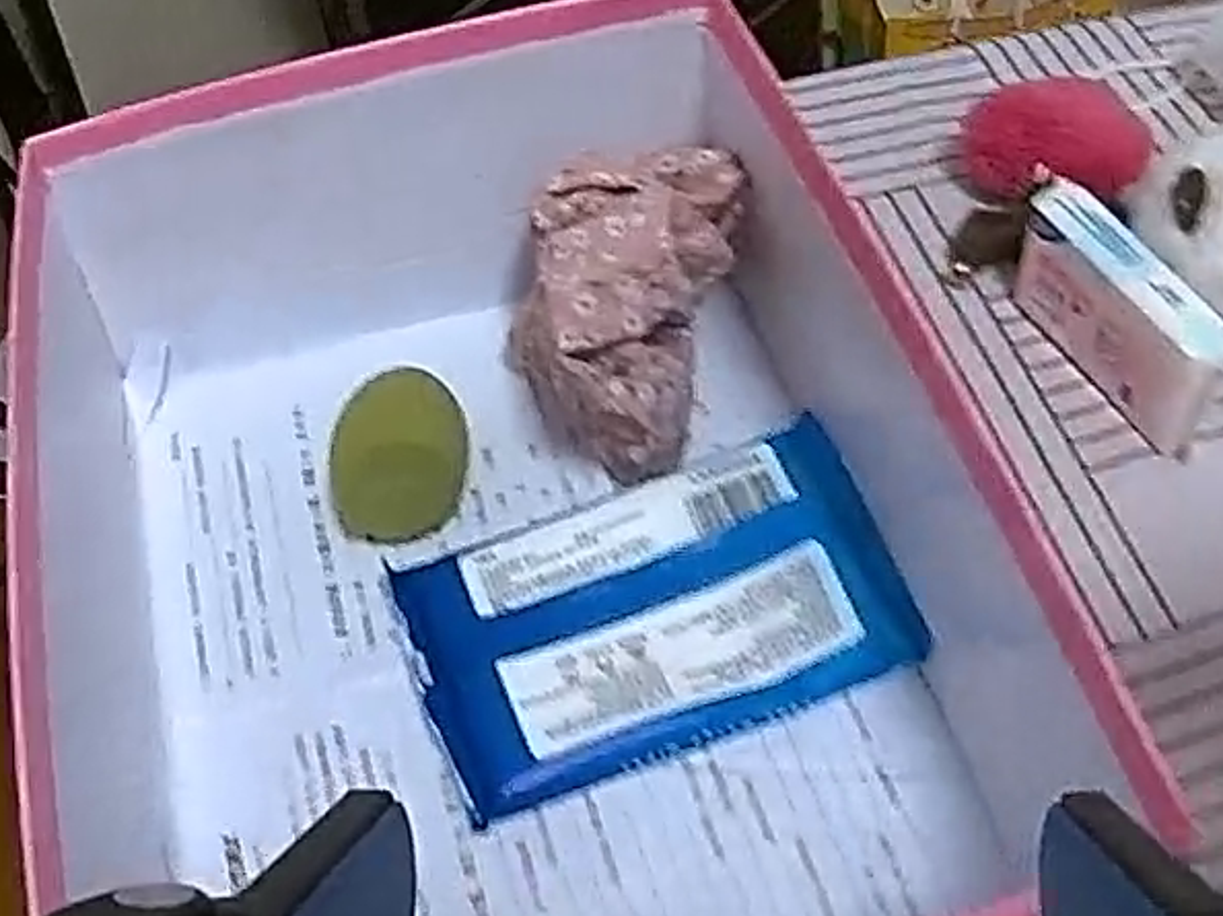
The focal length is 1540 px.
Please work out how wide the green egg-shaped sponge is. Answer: Around 3.9 cm across.
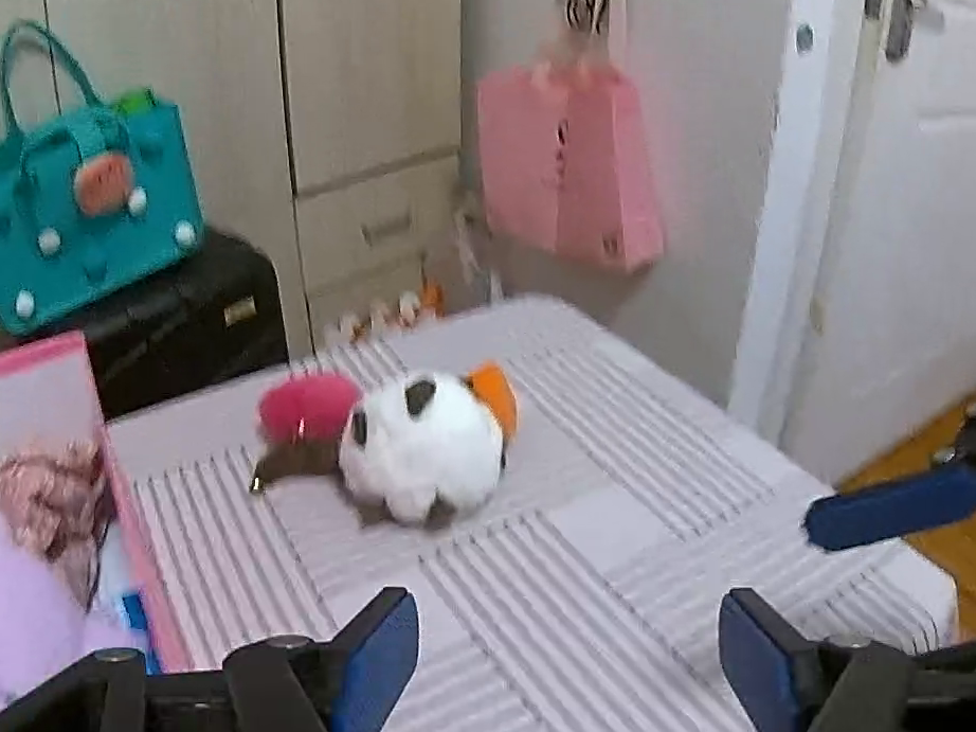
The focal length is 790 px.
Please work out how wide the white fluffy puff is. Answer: Around 8.5 cm across.
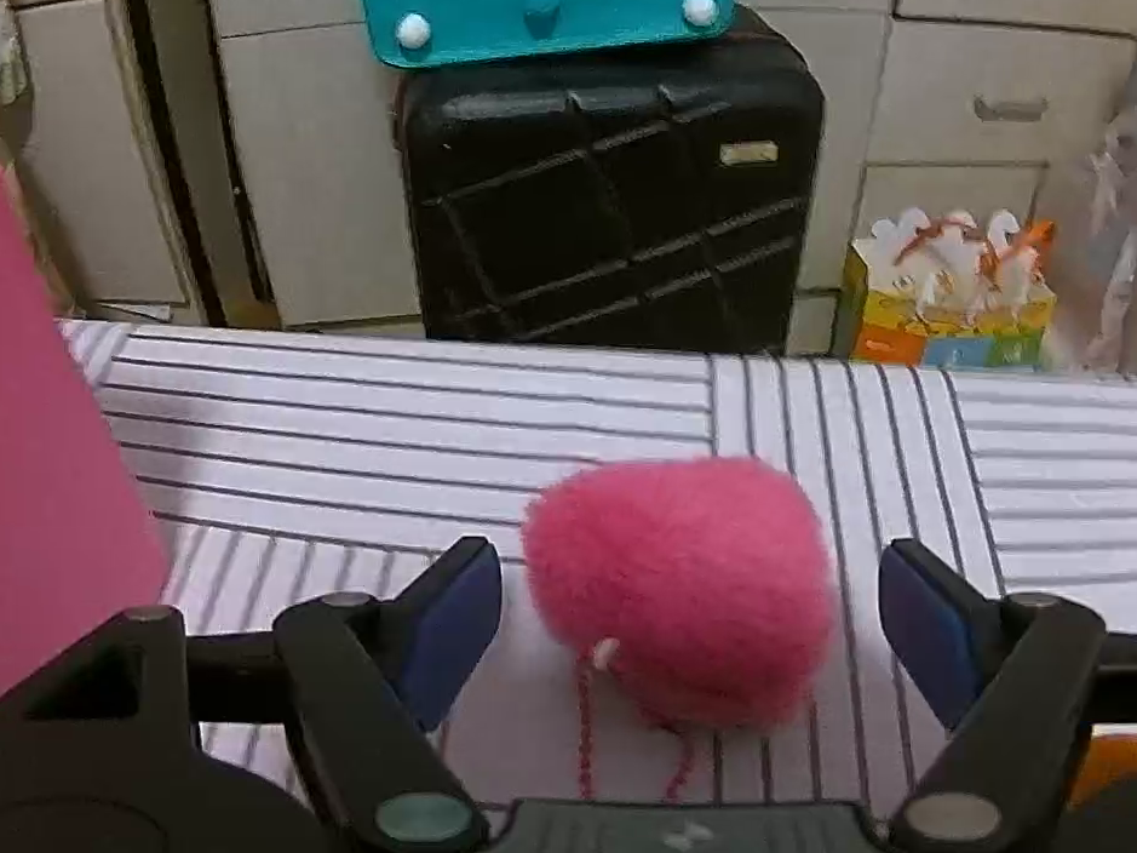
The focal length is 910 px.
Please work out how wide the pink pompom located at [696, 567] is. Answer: Around 5.8 cm across.
